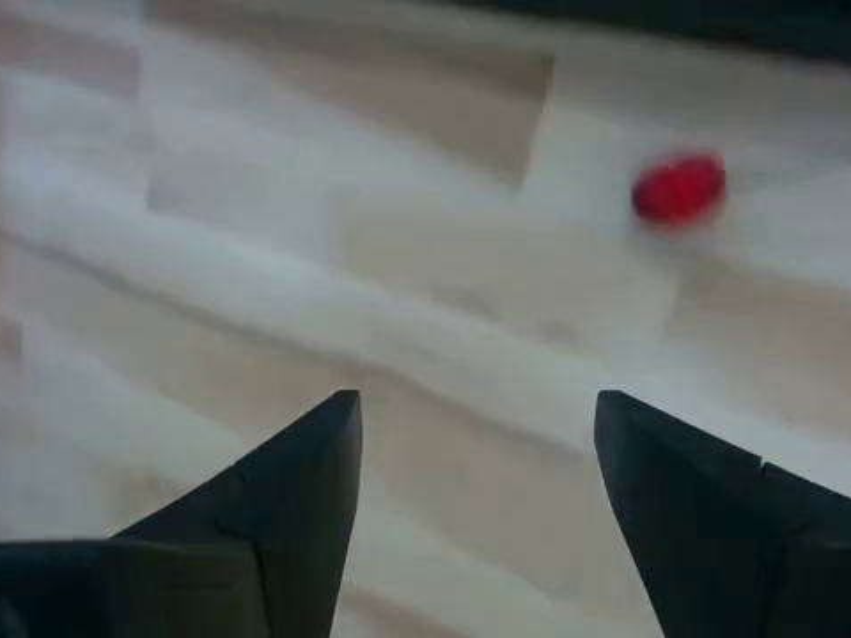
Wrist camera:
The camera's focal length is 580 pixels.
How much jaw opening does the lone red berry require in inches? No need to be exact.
approximately 1 inch

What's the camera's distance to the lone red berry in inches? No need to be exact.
approximately 6 inches

